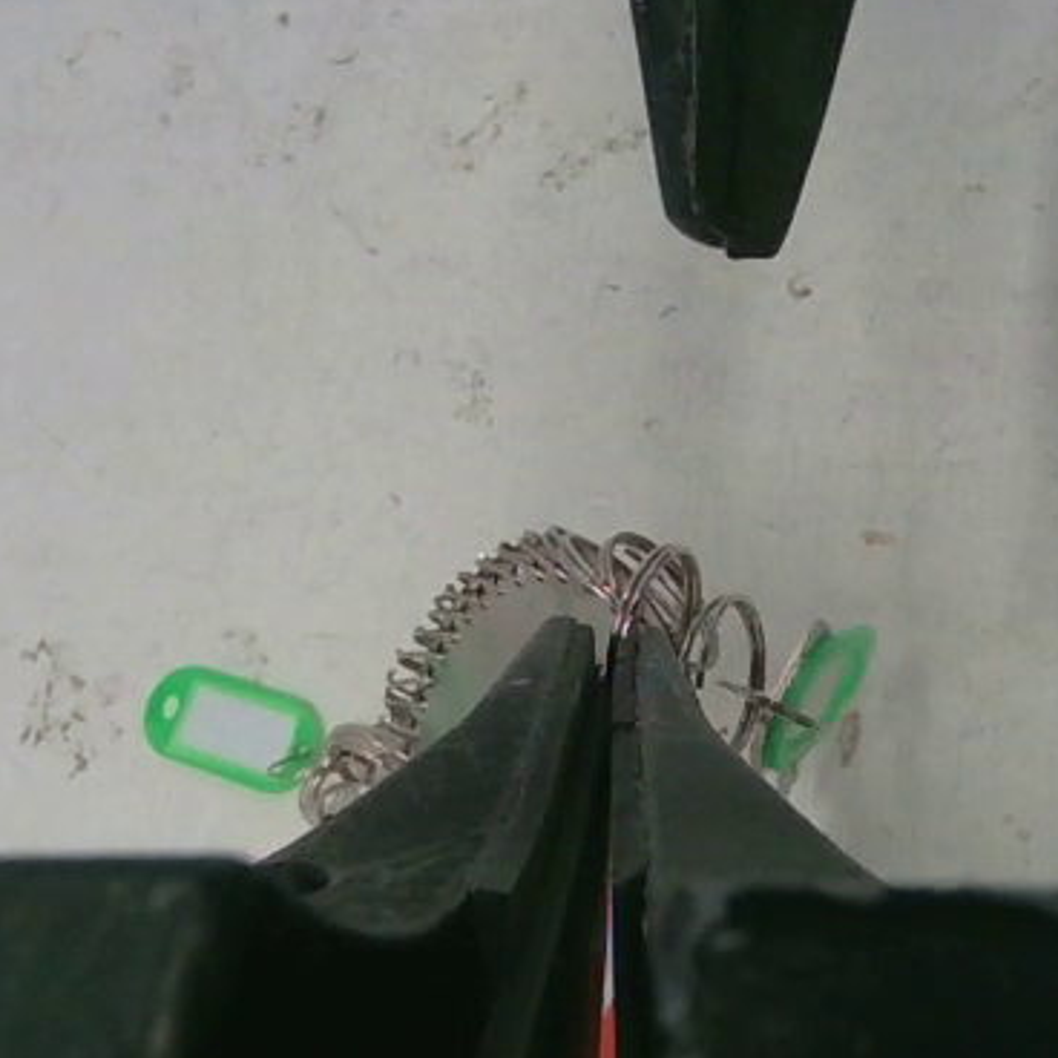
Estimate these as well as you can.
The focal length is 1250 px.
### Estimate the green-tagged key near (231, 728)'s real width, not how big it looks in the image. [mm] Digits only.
22

